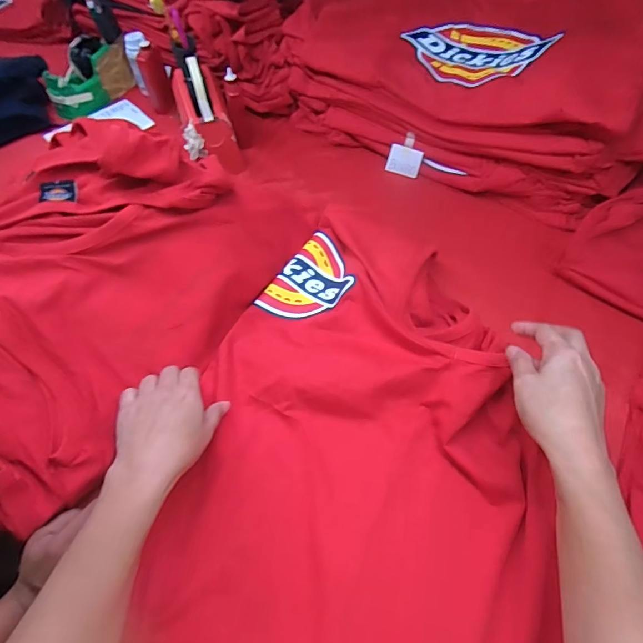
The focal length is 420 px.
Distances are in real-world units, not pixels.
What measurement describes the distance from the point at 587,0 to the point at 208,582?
863 millimetres

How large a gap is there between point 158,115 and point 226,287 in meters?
0.47

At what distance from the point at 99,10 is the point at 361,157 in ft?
1.79

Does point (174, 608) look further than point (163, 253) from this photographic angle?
No

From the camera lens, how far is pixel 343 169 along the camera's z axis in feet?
2.28

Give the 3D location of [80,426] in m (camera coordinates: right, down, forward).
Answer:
(-0.245, 0.106, 0.422)

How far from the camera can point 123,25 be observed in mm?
804

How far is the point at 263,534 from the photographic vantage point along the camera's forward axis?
406 millimetres

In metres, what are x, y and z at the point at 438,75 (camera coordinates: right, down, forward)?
(0.178, -0.374, 0.632)

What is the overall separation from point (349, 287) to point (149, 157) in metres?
0.28

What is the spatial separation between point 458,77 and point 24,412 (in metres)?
0.71

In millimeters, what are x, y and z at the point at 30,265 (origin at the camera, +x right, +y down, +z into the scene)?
(-305, -58, 435)

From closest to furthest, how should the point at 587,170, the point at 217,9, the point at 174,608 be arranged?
the point at 174,608
the point at 587,170
the point at 217,9

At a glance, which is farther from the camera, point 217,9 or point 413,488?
point 217,9

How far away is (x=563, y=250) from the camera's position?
0.57m

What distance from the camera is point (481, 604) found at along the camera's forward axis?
1.217 ft

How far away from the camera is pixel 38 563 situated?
1.237 feet

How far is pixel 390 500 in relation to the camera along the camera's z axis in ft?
1.38

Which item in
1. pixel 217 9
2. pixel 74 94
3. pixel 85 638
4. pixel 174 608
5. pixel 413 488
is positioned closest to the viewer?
pixel 85 638

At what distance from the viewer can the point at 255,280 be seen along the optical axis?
537mm

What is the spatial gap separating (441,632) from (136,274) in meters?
0.47

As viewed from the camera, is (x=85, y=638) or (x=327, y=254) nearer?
(x=85, y=638)

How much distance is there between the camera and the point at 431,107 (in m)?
0.63
